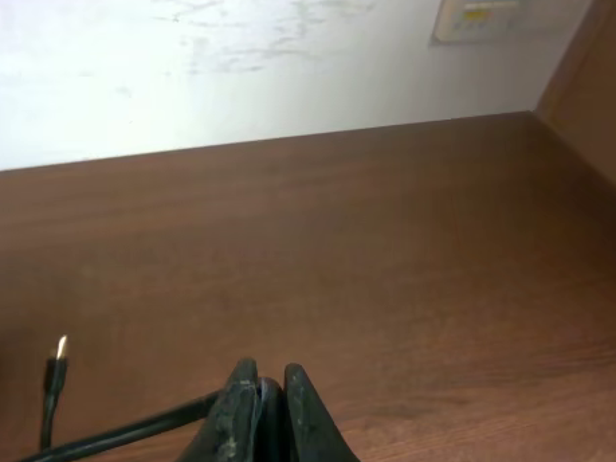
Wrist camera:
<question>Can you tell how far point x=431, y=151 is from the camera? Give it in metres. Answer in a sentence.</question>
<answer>In this image, the depth of point x=431, y=151 is roughly 0.665 meters.</answer>
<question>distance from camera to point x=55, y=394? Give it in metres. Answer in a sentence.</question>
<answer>Relative to the camera, point x=55, y=394 sits at a depth of 0.364 meters.</answer>
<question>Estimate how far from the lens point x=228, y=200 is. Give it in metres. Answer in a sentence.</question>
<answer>The z-distance from the camera to point x=228, y=200 is 0.552 meters.</answer>
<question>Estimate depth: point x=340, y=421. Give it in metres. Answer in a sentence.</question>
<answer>Point x=340, y=421 sits 0.380 meters from the camera.</answer>
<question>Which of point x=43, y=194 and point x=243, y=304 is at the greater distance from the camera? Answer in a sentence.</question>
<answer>Of point x=43, y=194 and point x=243, y=304, the one sitting further away is point x=43, y=194.</answer>
